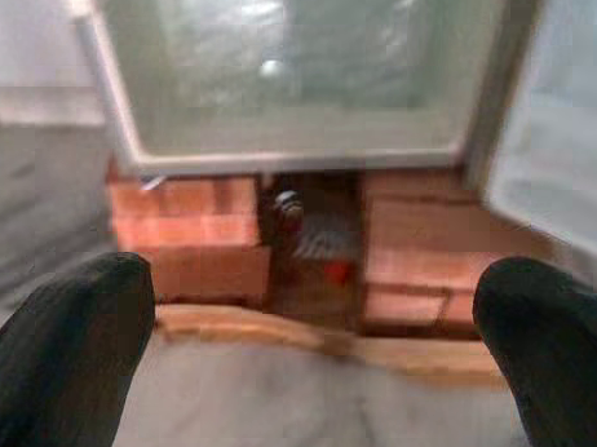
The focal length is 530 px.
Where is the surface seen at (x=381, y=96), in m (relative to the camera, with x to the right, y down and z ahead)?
(0.107, -0.164, 0.691)

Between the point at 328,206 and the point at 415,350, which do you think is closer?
the point at 415,350

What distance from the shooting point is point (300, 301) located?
2.528ft

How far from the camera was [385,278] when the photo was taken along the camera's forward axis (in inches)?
24.65

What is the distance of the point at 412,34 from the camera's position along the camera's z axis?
635 mm

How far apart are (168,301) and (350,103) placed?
36.0 centimetres

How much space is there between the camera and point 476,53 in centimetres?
56.9

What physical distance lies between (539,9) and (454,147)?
250 millimetres

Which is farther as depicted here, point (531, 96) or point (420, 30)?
point (420, 30)

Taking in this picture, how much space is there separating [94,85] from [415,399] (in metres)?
0.541

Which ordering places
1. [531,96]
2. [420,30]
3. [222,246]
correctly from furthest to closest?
[222,246] → [420,30] → [531,96]

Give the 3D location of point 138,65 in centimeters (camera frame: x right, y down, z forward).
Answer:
(-18.8, -18.6, 62.1)

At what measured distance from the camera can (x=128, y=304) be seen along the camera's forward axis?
0.086 m

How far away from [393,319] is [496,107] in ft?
0.934

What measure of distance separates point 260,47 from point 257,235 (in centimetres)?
25.6

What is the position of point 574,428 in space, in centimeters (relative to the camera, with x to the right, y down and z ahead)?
(3.8, 2.9, 7.2)

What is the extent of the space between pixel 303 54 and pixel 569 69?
305 millimetres

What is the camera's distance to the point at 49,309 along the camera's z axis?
2.68 inches

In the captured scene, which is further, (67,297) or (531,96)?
(531,96)

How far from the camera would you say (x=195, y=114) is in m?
0.691

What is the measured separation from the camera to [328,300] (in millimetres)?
771

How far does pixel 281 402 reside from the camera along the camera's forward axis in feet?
2.202

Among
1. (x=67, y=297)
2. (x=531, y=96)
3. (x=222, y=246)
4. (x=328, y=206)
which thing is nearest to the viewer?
(x=67, y=297)
